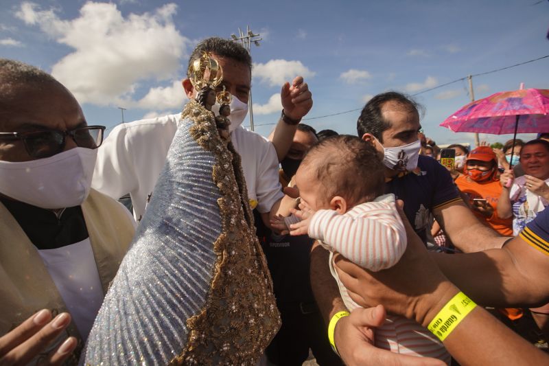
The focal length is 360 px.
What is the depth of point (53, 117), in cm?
55.6
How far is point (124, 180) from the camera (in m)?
0.809
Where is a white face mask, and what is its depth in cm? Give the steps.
Pixel: (402, 156)
Endpoints: (383, 160), (418, 153)
Size in pixels = √((418 - 383)² + (160 - 153)²) = 36 px
True size ≈ 11.0 cm
Depth = focal length · true size / size in pixels = 360 · 11.0 / 36 = 110.0 cm
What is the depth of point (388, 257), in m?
0.543
